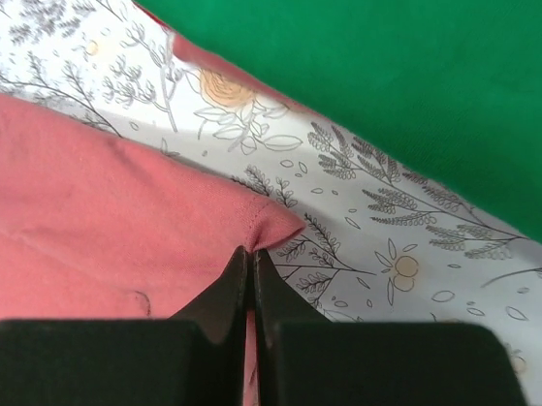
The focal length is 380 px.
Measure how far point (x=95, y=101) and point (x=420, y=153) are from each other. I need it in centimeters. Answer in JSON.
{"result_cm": 19.9}
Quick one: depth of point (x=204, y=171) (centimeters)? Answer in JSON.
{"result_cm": 21.4}
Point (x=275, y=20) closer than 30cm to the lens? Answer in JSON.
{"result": true}
